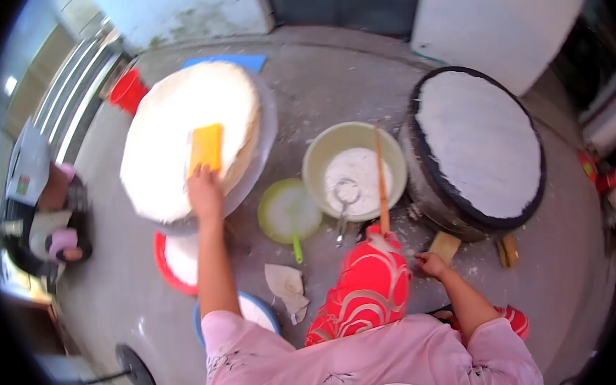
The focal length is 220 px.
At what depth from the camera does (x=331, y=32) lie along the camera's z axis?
97.2 cm

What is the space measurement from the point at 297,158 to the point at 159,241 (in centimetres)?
69.8

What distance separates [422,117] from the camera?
0.535 meters

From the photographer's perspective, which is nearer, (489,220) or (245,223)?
(489,220)

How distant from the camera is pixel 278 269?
77.1cm

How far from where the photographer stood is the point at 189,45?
4.014 ft

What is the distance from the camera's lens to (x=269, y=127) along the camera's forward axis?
1.854 ft

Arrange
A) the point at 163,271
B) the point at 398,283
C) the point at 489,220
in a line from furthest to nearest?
1. the point at 163,271
2. the point at 489,220
3. the point at 398,283

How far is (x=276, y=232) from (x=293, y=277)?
0.551 ft

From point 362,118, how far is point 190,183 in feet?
2.497

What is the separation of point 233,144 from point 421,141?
48.9 centimetres

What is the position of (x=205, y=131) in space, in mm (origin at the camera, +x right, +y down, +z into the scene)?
(-278, -159, 525)

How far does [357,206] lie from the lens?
786 mm

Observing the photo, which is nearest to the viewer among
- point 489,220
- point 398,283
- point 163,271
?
point 398,283

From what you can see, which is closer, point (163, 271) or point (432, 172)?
point (432, 172)

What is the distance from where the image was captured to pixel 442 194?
49.1cm

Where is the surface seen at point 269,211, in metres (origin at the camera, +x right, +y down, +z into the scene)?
(-0.133, 0.068, 0.752)

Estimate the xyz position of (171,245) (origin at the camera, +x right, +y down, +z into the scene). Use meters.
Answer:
(-0.560, 0.231, 0.757)

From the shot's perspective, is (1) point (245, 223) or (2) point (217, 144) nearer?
(2) point (217, 144)

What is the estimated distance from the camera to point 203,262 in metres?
0.368

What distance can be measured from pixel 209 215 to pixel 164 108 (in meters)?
0.439

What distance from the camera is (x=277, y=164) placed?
88.4cm

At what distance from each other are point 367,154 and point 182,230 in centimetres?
70.1
